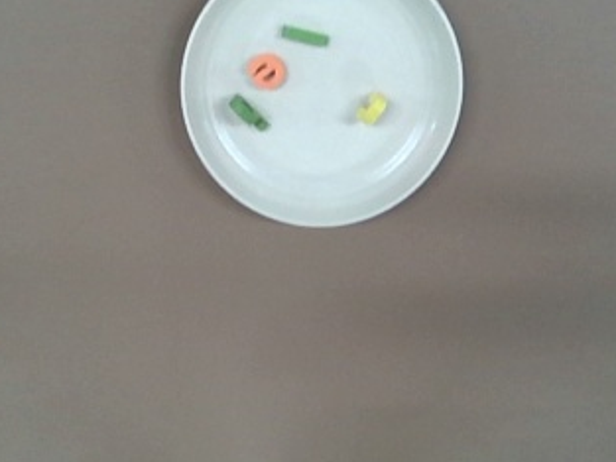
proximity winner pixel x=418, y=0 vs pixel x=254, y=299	pixel x=418, y=0
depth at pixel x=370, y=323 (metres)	0.62
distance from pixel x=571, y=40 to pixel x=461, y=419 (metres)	0.32
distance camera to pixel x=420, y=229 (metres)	0.59
